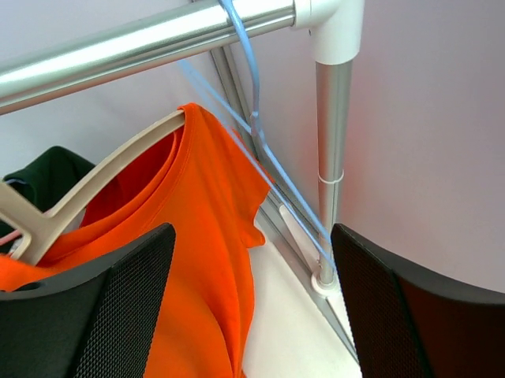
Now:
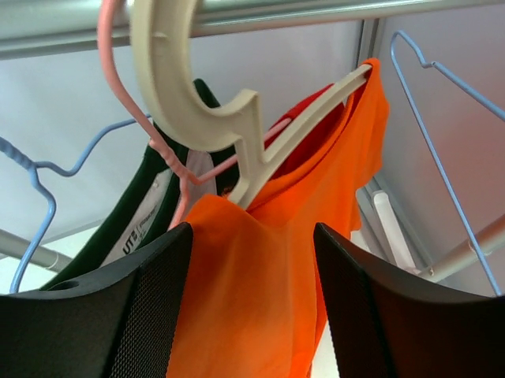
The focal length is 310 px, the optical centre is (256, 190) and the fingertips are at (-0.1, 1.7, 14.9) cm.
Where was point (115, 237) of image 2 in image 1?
out of view
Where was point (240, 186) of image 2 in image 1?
[23, 242]
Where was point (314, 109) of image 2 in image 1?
[108, 160]
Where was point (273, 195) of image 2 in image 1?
[91, 239]
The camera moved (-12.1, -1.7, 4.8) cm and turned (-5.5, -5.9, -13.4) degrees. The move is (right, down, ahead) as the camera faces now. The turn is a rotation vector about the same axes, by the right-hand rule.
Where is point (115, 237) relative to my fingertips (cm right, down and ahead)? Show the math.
In image 1: out of view, so can't triangulate
Depth by eye ≈ 23.3 cm
Right of the camera = (x - centre x) × depth / focal length = (115 - 256) × 23.3 / 310 = -10.6 cm
Down from the camera = (y - centre y) × depth / focal length = (237 - 190) × 23.3 / 310 = 3.5 cm
From the fingertips = (right, down, depth) - fingertips = (-10.6, 3.5, 23.3) - (-0.1, 1.7, 14.9) = (-10.5, 1.8, 8.4) cm
Between the fingers? no
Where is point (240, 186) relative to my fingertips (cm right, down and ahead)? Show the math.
In image 1: (23, 242)
Lens distortion: small
Without the rotation = (23, 242) rotated by (5.5, 5.9, 13.4) degrees = (68, 162)
Parallax in x = 68 - 240 = -172 px
Pixels from centre = 68 - 256 = -188 px
Depth = (focal length × move right - pixels from centre × move ahead) / parallax = (310 × (-12.1) - (-188) × 4.8) / (-172) = (-3751 - (-902.4)) / (-172) = -2848.6 / (-172) = 16.6 cm
Right of the camera = (x - centre x) × depth / focal length = (240 - 256) × 16.6 / 310 = -0.9 cm
Down from the camera = (y - centre y) × depth / focal length = (186 - 190) × 16.6 / 310 = -0.2 cm
From the fingertips = (right, down, depth) - fingertips = (-0.9, -0.2, 16.6) - (-0.1, 1.7, 14.9) = (-0.8, -1.9, 1.7) cm
Between the fingers? no
